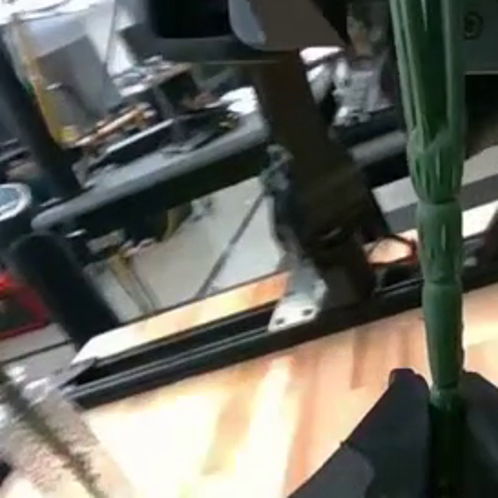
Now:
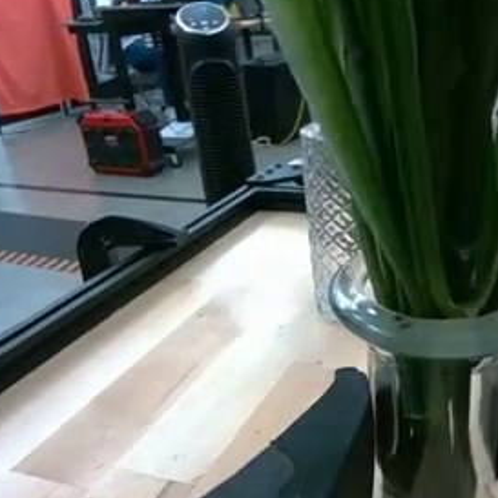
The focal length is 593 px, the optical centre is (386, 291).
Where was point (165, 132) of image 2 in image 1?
hidden
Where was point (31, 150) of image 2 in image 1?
out of view
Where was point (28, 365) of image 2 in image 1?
out of view
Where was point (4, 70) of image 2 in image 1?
out of view
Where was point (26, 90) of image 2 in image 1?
out of view
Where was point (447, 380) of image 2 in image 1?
moved
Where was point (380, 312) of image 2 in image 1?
moved
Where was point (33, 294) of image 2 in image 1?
out of view
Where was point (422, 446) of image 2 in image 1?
moved
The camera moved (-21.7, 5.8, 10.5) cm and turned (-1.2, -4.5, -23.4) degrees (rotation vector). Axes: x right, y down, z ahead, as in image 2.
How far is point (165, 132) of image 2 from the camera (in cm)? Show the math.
In image 1: hidden, so can't triangulate
Estimated depth: about 366.6 cm
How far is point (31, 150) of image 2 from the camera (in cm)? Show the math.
In image 1: out of view, so can't triangulate
Estimated depth: about 440.6 cm
